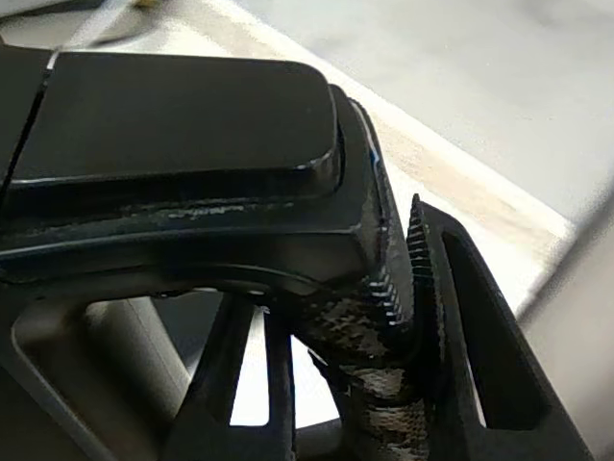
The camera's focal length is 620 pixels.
1. Let me know whether pixel [613, 1] is farther from the camera than 0.2 meters. Answer in JSON.
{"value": true}
2. Please report the distance between the lens and pixel [606, 430]. (Unit: meters) Answer in JSON.
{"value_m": 0.635}
3. What distance is pixel [112, 363] from the camera at in meters? Answer in JSON.
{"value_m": 0.113}
4. Need to know the nearer one: pixel [417, 40] or pixel [218, 45]. Answer in JSON.
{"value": "pixel [417, 40]"}
5. For this image, determine the depth of pixel [398, 89]. (Unit: meters) Answer in JSON.
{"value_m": 0.591}
6. Let me check the distance from pixel [613, 1] to pixel [112, 363]. (Unit: meters) Answer in JSON.
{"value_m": 0.454}
